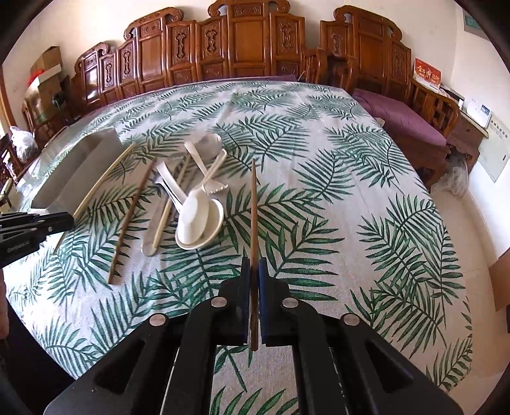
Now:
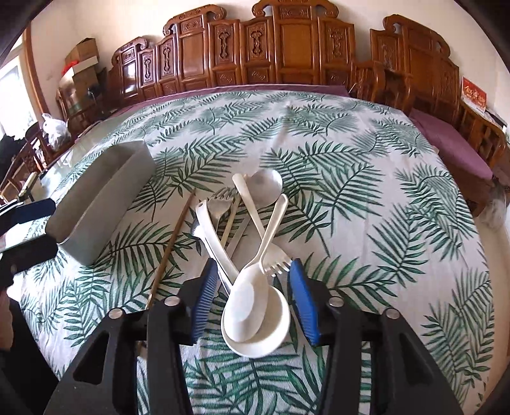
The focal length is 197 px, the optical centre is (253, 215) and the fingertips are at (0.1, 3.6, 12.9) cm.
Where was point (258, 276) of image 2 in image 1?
[200, 192]
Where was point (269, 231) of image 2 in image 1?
[211, 170]
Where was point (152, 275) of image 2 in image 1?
[123, 219]
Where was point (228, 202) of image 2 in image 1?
[180, 158]
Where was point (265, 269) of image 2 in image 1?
[207, 191]
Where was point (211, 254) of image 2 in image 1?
[168, 190]
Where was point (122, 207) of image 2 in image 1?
[97, 180]
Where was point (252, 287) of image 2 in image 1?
[196, 199]
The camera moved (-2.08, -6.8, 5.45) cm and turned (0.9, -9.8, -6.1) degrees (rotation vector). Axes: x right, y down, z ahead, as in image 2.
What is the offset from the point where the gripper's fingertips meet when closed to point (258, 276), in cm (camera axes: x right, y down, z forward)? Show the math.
Match in image 1: (200, 192)
Lens distortion: small
Corrected for the turn = (200, 192) rotated by (-0.9, 9.8, 6.1) degrees = (237, 192)
Parallax in y = 192 − 276 = -84 px
Pixels from centre = 192 − 215 = -23 px
Depth = (focal length × move down − pixels from centre × move ahead) ÷ parallax = (197 × (-6.8) − (-23) × 5.45) ÷ (-84) = (-1339.6 − (-125.35)) ÷ (-84) = -1214.25 ÷ (-84) = 14.5 cm
Right of the camera = (x − centre x) × depth ÷ focal length = (258 − 253) × 14.5 ÷ 197 = 0.4 cm
Down from the camera = (y − centre y) × depth ÷ focal length = (276 − 215) × 14.5 ÷ 197 = 4.5 cm
From the fingertips = (right, down, depth) − fingertips = (0.4, 4.5, 14.5) − (0.1, 3.6, 12.9) = (0.3, 0.9, 1.6) cm
Is that point where the fingertips would close? maybe
